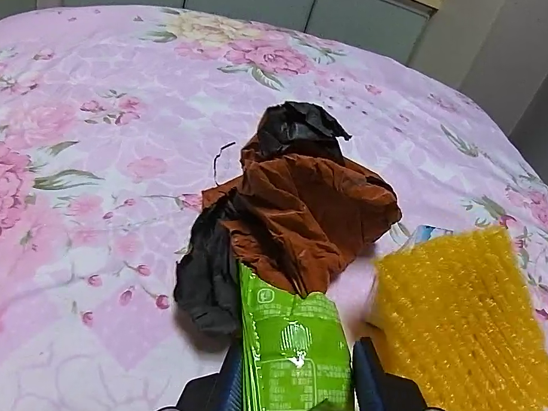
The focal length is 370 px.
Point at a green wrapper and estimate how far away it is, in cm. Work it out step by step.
Position in the image: (291, 370)
Edge pixels: (242, 359), (351, 358)
Size in the image = √((351 − 242)² + (359 − 358)²) = 109 px
Real size ≈ 3.4 cm
Distance = focal length × real size / size in the image = 370 × 3.4 / 109 = 11.5 cm
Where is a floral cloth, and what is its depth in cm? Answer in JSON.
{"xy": [29, 281], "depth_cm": 11.6}
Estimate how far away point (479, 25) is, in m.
0.765
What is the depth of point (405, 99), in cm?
32.6
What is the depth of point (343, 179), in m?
0.135
